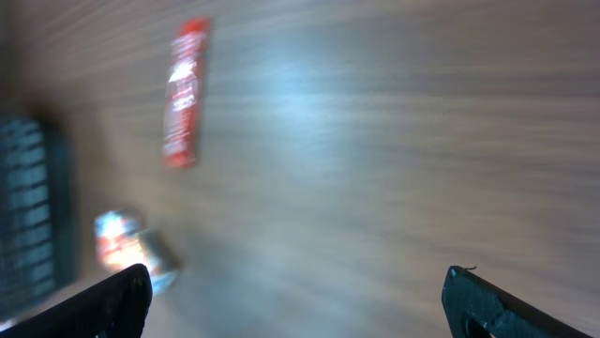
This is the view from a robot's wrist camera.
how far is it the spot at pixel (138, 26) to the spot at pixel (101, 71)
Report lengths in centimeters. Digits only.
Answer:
12.0
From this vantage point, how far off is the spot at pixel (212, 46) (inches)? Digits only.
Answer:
12.0
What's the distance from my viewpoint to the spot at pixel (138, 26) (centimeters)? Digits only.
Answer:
37.8
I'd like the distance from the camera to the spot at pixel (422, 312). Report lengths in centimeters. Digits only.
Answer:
21.2
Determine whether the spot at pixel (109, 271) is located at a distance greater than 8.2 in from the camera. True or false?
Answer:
true
